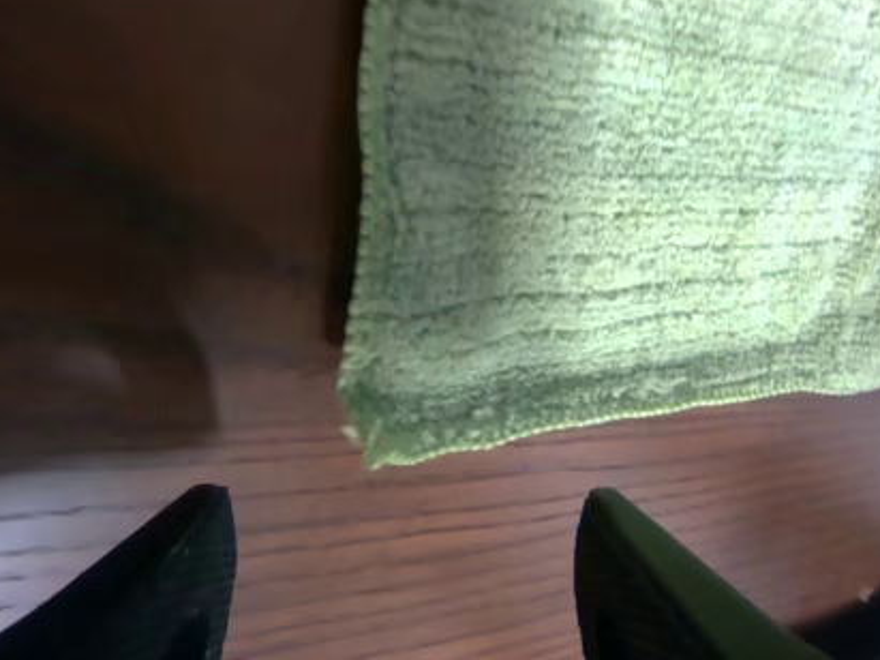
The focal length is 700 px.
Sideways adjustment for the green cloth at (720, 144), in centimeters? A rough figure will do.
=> Something like 7 centimetres to the right.
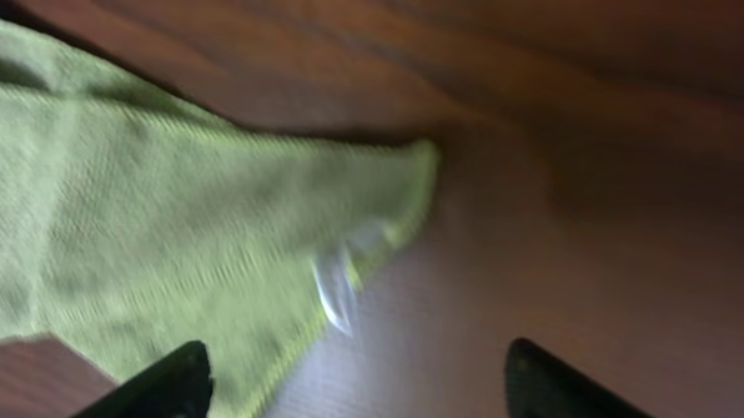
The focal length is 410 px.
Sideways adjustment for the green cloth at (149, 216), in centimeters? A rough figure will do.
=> Something like 8 centimetres to the left.
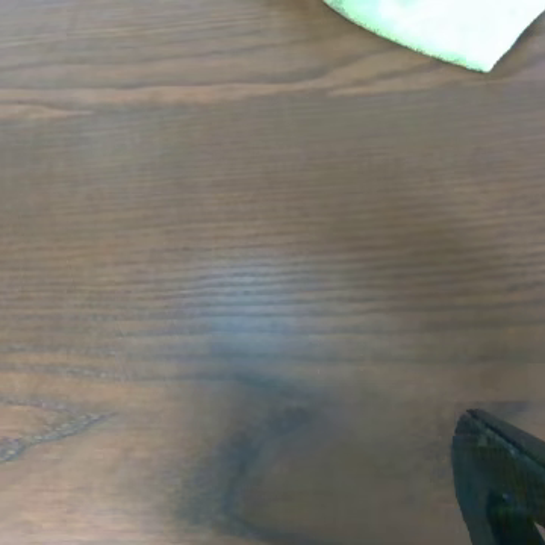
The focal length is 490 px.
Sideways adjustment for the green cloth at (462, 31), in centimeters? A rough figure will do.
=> Something like 15 centimetres to the right.
